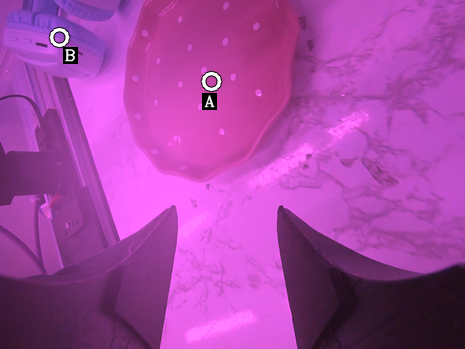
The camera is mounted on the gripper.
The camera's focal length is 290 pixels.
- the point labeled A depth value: 25 centimetres.
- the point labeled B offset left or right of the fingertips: Left 18 centimetres.
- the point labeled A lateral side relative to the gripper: Left.
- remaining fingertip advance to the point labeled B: 22 centimetres.
